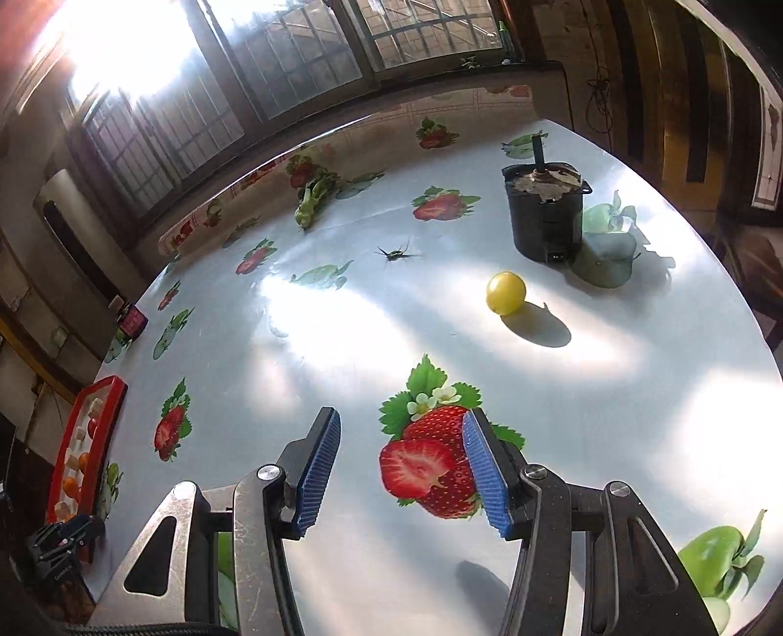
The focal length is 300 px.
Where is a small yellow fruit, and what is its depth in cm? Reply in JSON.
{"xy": [505, 293], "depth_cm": 17.5}
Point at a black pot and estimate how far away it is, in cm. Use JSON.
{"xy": [544, 215], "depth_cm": 17.5}
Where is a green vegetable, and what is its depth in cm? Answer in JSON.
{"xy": [312, 198], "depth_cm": 40.9}
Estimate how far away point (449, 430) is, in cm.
15.4
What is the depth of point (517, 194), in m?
0.181
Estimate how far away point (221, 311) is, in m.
0.328
